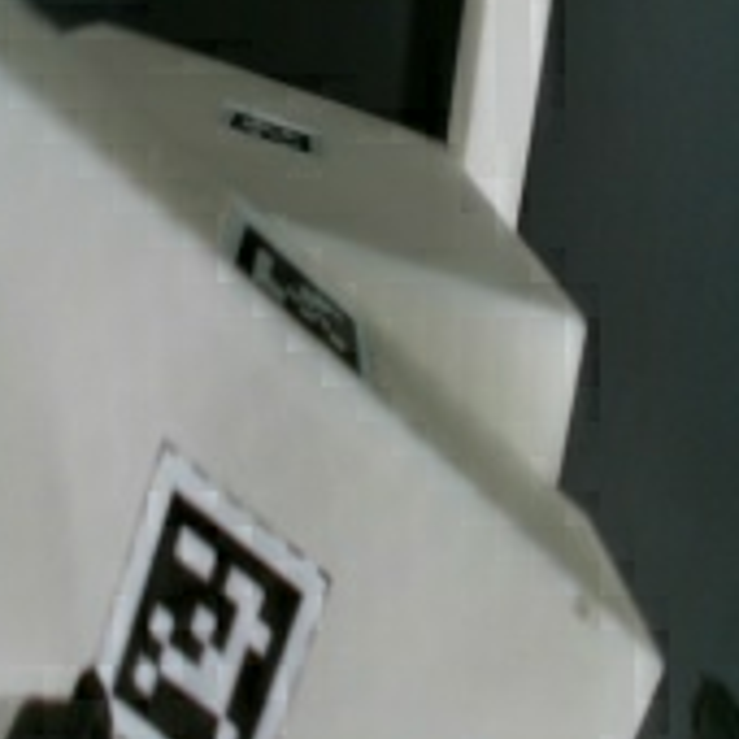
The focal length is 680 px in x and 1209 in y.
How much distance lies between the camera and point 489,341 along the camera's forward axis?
0.121 metres

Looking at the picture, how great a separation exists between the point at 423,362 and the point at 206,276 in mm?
46

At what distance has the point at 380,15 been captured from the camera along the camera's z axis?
9.48 inches

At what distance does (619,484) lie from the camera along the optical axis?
282 mm

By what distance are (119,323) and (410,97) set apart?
17.6 centimetres

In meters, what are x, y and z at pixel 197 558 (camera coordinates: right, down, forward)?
(-0.023, 0.014, 0.091)

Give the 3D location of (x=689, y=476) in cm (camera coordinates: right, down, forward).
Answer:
(13.1, 2.5, 28.3)

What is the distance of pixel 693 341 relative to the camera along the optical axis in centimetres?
27.3

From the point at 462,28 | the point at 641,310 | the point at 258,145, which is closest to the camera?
the point at 258,145

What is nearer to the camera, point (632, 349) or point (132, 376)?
point (132, 376)

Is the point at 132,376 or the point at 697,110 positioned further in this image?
the point at 697,110

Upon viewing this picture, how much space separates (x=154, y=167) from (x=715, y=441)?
25.6 cm

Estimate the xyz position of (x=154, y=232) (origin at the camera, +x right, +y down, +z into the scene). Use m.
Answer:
(-0.026, -0.009, 0.084)

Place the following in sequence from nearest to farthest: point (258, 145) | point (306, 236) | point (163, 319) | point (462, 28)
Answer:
1. point (163, 319)
2. point (306, 236)
3. point (258, 145)
4. point (462, 28)

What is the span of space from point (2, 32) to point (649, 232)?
23.4cm

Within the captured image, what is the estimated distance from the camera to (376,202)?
0.145 metres

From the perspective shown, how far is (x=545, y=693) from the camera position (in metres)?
0.097

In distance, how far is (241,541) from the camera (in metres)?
0.091

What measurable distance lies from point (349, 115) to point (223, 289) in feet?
0.486

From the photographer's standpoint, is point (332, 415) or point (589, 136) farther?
point (589, 136)

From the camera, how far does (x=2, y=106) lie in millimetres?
80

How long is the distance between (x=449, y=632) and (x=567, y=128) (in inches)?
7.28

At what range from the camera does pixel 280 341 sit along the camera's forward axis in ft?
0.282
